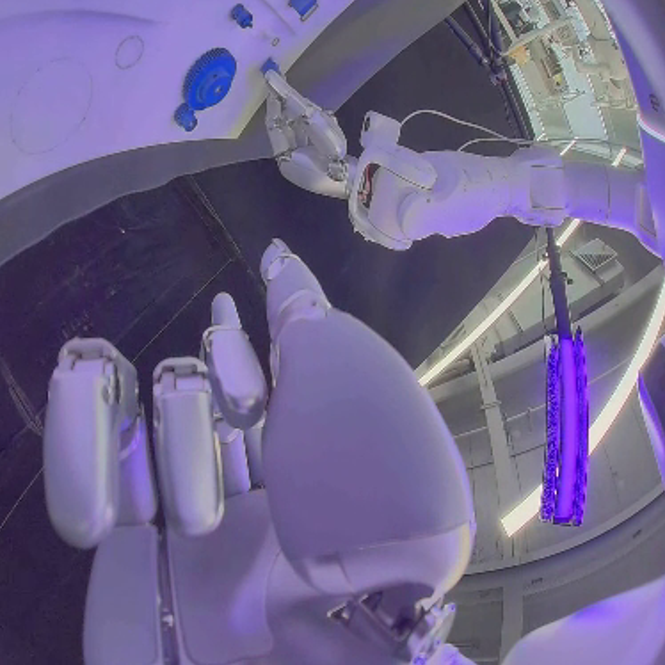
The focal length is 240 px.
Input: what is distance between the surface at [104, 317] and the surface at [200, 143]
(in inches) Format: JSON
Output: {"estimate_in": 21.6}
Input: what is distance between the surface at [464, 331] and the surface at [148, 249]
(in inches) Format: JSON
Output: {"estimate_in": 114.2}
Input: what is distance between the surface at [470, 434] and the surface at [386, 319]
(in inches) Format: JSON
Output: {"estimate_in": 85.6}
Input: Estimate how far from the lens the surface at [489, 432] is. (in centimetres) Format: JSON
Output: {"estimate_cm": 211.6}
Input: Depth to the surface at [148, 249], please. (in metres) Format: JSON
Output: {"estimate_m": 0.622}
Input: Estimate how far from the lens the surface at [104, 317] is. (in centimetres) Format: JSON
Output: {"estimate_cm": 48.1}
